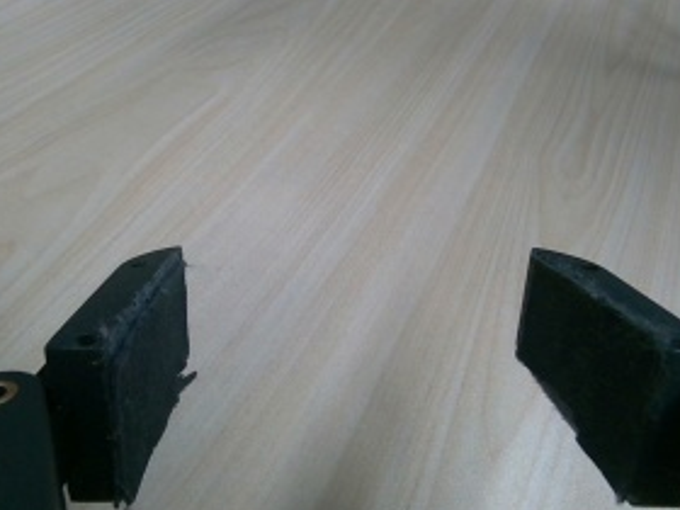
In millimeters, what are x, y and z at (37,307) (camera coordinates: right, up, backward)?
(-95, -16, -158)

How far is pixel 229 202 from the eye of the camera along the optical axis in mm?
197

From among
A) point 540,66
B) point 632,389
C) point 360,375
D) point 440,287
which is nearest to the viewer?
point 632,389

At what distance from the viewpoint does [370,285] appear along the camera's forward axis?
182mm

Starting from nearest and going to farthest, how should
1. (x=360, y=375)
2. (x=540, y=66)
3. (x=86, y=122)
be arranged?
(x=360, y=375) → (x=86, y=122) → (x=540, y=66)

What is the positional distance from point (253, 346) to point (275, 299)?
0.061ft

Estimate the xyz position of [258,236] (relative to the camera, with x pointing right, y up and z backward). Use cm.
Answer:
(-3.0, 0.7, -18.8)

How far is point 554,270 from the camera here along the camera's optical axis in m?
0.094

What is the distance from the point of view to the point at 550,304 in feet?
0.313

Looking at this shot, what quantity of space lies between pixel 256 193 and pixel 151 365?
0.427 feet

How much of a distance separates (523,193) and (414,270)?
0.068m

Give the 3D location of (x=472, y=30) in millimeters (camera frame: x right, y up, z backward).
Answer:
(77, 131, -310)

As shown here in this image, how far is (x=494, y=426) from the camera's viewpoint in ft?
0.510

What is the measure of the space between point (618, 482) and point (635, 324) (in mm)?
23

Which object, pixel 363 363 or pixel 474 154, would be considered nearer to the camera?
pixel 363 363

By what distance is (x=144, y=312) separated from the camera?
0.076 m

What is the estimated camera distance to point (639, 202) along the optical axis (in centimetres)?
22.9

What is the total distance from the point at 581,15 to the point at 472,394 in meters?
0.287

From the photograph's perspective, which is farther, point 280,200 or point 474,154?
point 474,154

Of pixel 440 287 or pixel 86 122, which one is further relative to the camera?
pixel 86 122

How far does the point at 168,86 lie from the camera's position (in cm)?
23.9

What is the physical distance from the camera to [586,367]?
0.283 ft

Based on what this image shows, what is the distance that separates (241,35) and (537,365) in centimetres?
23.9
